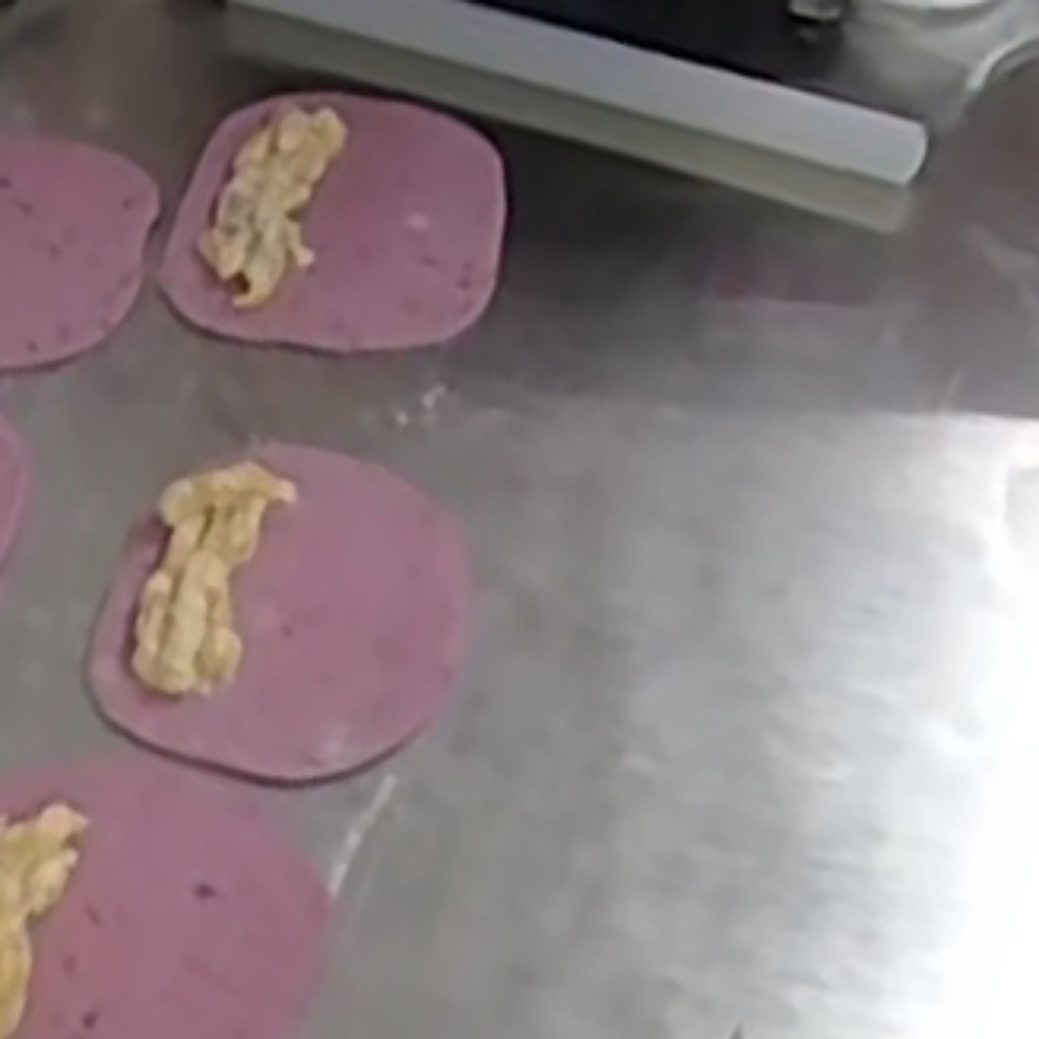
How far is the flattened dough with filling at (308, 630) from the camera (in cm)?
71.0
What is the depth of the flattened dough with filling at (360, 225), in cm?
83.2
